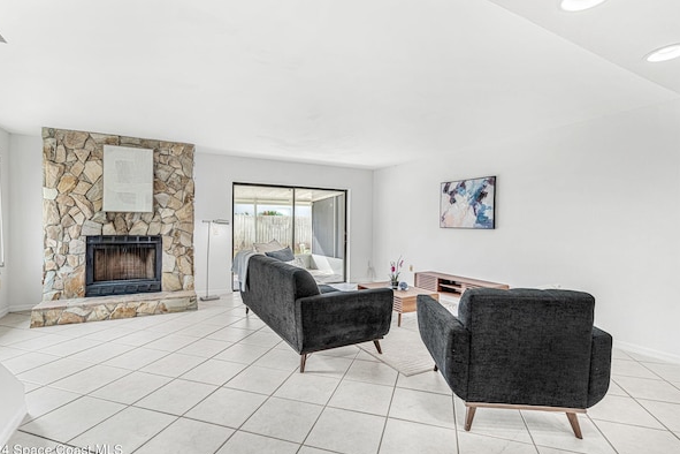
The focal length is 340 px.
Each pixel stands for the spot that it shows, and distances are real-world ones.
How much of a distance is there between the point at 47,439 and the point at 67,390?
666mm

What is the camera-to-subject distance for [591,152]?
379cm

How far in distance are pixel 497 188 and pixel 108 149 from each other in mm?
5344

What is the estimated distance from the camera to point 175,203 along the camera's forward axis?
5.09 metres

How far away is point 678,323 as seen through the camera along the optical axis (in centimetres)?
321

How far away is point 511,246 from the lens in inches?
182

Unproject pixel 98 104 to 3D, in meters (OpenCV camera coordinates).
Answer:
(-2.41, -1.22, 3.40)

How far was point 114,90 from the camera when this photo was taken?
9.93ft

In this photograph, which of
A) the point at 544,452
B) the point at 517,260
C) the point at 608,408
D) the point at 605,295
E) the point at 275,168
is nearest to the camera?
the point at 544,452

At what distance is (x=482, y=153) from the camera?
5027mm

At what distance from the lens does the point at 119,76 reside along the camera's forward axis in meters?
2.73

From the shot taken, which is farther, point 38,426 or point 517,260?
point 517,260

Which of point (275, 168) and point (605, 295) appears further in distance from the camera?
point (275, 168)

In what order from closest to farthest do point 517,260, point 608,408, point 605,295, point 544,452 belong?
point 544,452 → point 608,408 → point 605,295 → point 517,260

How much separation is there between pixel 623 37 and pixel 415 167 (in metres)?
4.54

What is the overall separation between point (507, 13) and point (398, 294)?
3087mm

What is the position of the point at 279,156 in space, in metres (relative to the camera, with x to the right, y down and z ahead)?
(-1.04, -1.21, 5.86)

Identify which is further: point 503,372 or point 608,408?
point 608,408

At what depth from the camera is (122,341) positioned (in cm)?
358

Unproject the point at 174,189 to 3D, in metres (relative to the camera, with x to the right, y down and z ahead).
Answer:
(-2.46, -0.56, 5.08)

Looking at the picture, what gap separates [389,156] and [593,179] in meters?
2.87

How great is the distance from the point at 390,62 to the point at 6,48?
2628mm

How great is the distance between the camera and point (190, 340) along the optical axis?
3.65 metres
